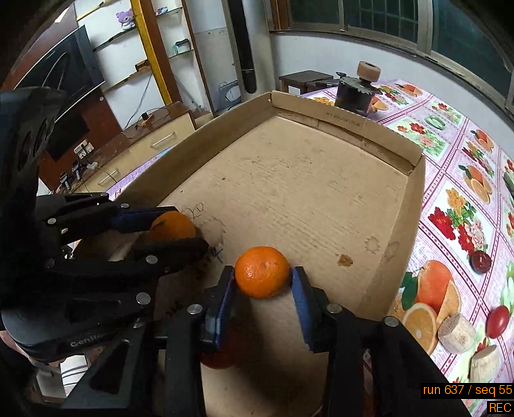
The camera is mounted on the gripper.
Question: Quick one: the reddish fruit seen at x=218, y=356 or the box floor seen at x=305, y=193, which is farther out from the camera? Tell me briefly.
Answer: Farther: the box floor

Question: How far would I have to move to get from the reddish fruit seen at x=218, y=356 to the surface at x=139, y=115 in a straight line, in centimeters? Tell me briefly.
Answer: That's roughly 212.8cm.

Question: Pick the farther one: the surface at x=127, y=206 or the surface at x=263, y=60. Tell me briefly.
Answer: The surface at x=263, y=60 is the more distant one.

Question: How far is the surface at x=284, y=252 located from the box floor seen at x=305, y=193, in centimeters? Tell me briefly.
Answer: My estimate is 5.9cm.

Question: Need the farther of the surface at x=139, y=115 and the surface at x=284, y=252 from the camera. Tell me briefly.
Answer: The more distant is the surface at x=139, y=115.

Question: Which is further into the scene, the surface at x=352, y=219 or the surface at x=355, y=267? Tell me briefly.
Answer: The surface at x=352, y=219 is the more distant one.

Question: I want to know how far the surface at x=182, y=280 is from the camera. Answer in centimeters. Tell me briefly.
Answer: It's 13.4cm away.

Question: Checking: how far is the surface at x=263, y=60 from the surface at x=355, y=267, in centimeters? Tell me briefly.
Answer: My estimate is 191.6cm.

